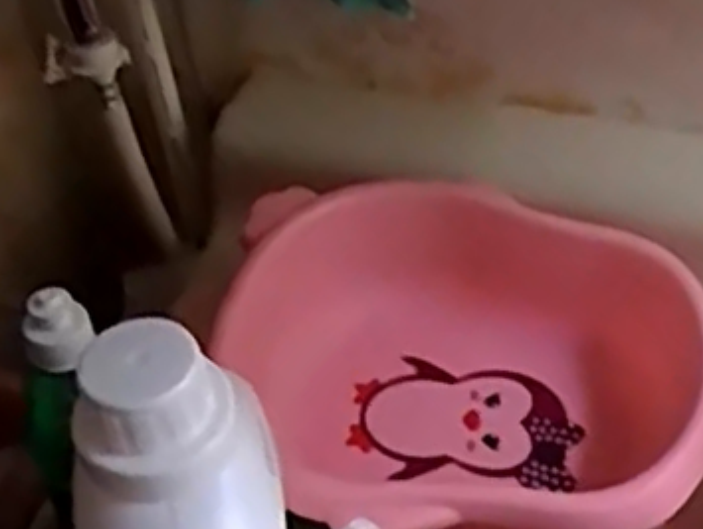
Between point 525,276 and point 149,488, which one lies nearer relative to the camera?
point 149,488

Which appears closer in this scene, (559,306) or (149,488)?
(149,488)

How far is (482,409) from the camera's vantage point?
28.67 inches

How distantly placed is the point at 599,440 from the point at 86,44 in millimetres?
394

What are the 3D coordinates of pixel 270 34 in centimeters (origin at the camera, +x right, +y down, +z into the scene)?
(-5.7, -16.2, 82.9)

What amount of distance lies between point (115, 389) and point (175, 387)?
0.02 metres

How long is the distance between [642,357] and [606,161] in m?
0.19

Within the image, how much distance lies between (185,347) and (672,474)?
0.940 feet

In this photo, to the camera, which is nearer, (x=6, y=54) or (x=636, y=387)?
(x=636, y=387)

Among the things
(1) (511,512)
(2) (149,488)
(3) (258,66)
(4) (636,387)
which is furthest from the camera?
(3) (258,66)

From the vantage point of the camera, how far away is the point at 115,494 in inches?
17.88

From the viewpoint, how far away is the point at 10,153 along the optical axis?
833mm

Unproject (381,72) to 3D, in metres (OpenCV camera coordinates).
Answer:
(0.022, -0.142, 0.858)

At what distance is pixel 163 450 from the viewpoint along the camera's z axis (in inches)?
17.26

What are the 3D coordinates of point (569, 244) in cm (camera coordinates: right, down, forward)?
(13.6, -1.2, 71.5)

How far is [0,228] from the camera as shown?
863 mm

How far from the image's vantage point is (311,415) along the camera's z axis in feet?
2.43

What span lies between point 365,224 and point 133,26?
0.20m

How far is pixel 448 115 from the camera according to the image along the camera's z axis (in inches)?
33.91

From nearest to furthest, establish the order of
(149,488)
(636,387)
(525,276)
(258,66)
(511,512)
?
(149,488), (511,512), (636,387), (525,276), (258,66)

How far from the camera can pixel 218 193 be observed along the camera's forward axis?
2.907 feet

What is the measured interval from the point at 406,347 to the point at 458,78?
0.608 feet

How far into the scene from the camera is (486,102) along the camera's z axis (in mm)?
823
